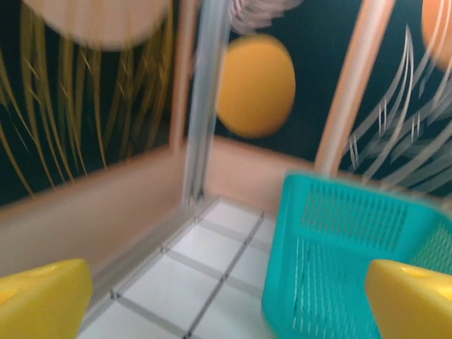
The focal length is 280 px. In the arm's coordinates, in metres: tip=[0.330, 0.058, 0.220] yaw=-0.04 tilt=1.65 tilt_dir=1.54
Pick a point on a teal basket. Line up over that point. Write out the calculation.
Teal basket: pixel (353, 261)
Where the gripper would land: below the picture
Offset right in the picture: about 0.245 m
Offset up in the picture: about 0.297 m
Picture right, in the arm's axes = (cos(yaw), sin(yaw)) = (cos(-0.04), sin(-0.04)) = (0.999, -0.040)
Picture up, in the arm's axes = (-sin(yaw), cos(yaw)) = (0.040, 0.999)
Move = offset right * picture right + offset up * picture up = 0.245 * (0.999, -0.040) + 0.297 * (0.040, 0.999) = (0.257, 0.287) m
Goal = tip + move = (0.330, 0.058) + (0.257, 0.287) = (0.587, 0.345) m
Length of the move = sqrt(0.257^2 + 0.287^2) = 0.385 m
Lined up before moving (within 0.02 m)? 0.385 >= 0.02, so no
